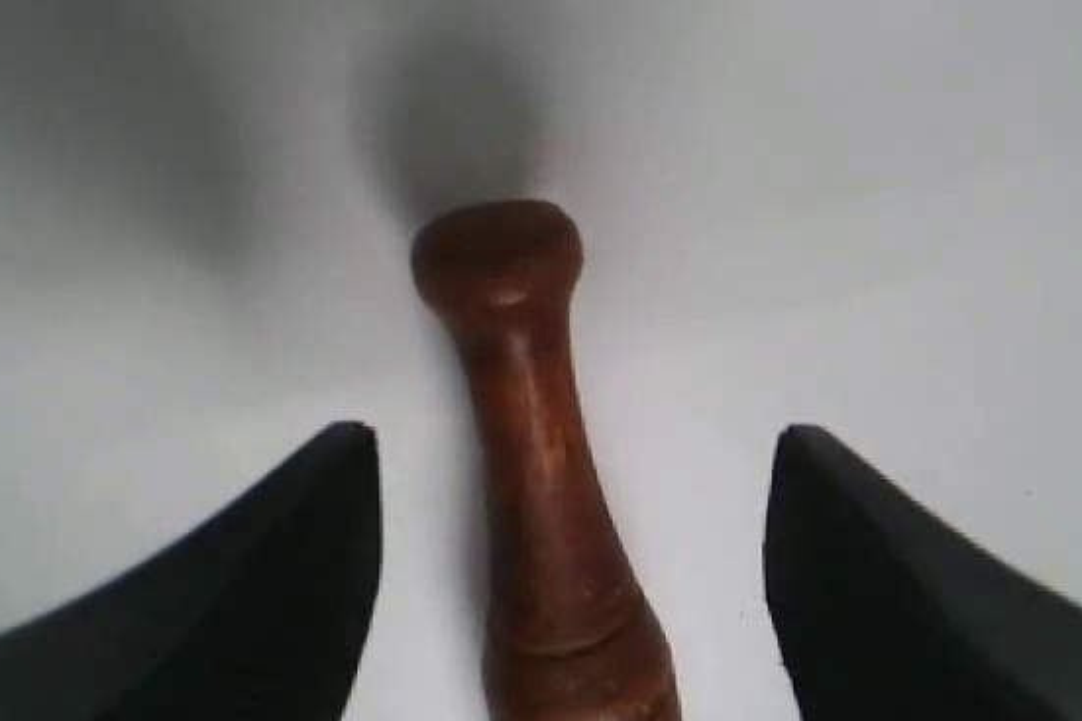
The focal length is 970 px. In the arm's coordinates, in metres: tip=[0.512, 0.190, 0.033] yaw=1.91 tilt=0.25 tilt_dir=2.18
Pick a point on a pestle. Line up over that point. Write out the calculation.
Pestle: at (548, 529)
Where the gripper would land: (536, 461)
Gap right in the picture ≈ 0.002 m
Gap up in the picture ≈ -0.010 m
Picture right, in the arm's axes = (cos(yaw), sin(yaw)) = (cos(1.91), sin(1.91)) = (-0.333, 0.943)
Picture up, in the arm's axes = (-sin(yaw), cos(yaw)) = (-0.943, -0.333)
Move = gap right × picture right + gap up × picture up = 0.002 × (-0.333, 0.943) + (-0.010) × (-0.943, -0.333) = (0.009, 0.005) m
New position = tip + move = (0.512, 0.190) + (0.009, 0.005) = (0.521, 0.195) m
Distance to move = √(0.009² + 0.005²) = 0.010 m
Lined up already (within 0.02 m)? 0.010 < 0.02, so yes
